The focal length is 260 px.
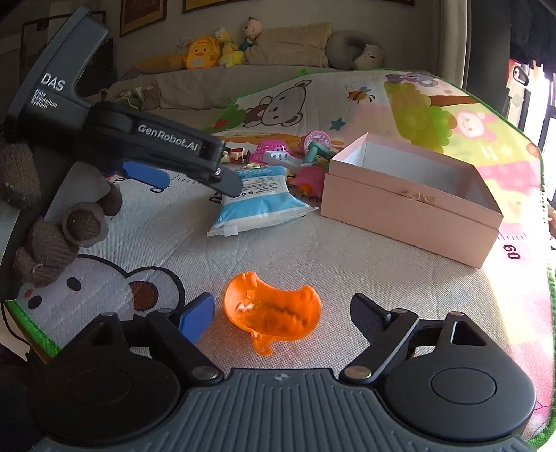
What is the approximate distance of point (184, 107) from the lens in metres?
1.49

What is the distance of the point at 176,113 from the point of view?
1294 mm

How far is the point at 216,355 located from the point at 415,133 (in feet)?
1.87

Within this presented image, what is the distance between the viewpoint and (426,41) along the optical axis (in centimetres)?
93.8

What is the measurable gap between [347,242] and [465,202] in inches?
5.05

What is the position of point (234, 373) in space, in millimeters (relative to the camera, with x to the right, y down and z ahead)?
(-11, 34, 55)

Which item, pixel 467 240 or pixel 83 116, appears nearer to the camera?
pixel 83 116

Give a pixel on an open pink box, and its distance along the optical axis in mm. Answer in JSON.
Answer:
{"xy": [409, 201], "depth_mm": 231}

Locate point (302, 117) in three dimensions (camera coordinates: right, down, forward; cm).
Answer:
(6.2, -34.2, 70.7)

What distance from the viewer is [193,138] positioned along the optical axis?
130mm

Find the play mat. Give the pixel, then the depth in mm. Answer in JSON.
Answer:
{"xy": [348, 264], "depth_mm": 227}

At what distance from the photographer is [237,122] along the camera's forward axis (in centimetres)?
85.9

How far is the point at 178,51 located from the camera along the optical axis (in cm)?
150.9

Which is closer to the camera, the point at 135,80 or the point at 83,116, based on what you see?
the point at 83,116

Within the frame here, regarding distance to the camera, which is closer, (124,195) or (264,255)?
(264,255)

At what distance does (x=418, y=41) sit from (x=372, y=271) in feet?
4.79

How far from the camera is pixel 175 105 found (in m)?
1.51

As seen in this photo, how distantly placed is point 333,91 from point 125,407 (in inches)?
30.90

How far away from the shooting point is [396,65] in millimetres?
1080

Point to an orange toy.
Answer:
(272, 309)
